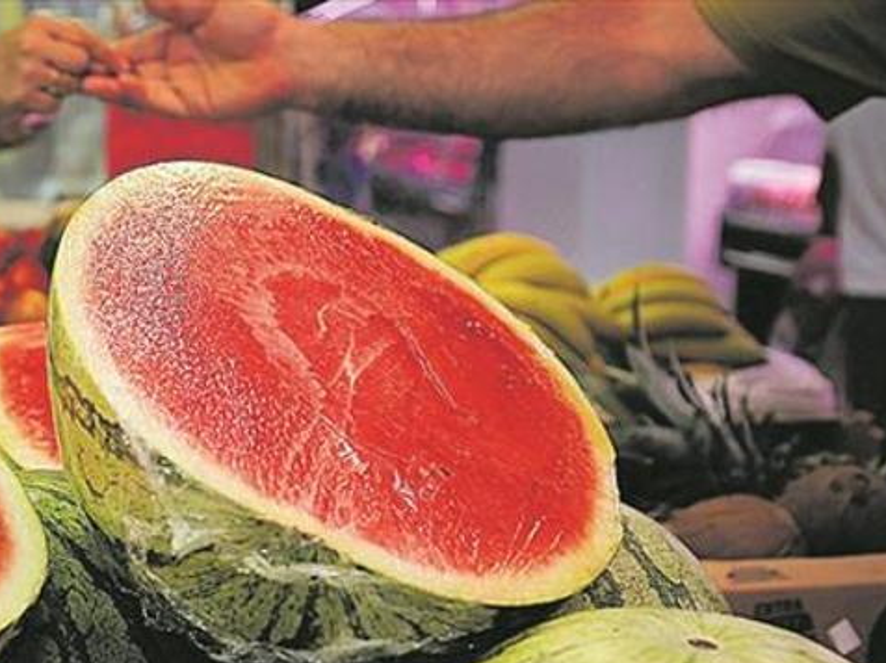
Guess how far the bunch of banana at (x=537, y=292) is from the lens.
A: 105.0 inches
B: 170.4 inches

A

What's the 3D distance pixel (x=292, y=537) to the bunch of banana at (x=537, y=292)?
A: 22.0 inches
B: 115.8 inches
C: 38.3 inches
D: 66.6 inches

D

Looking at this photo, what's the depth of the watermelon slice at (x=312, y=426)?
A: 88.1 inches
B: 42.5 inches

B

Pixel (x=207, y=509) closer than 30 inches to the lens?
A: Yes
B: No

B

